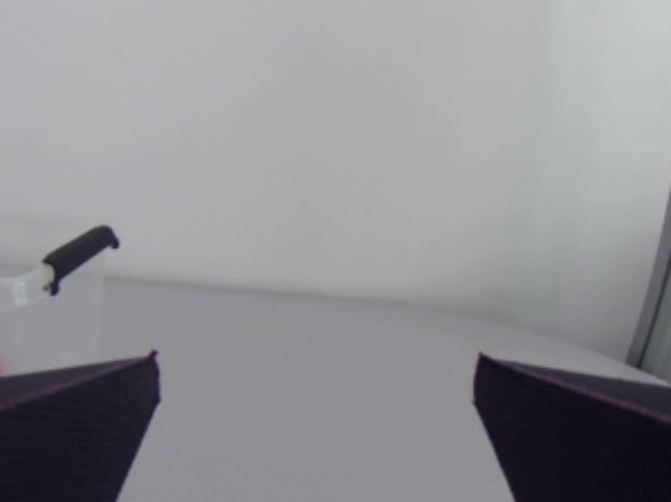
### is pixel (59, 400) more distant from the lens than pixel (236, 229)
no

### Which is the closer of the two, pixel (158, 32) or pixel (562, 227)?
pixel (158, 32)

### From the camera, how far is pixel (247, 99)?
about 728 mm

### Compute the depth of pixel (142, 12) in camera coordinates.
about 675 mm

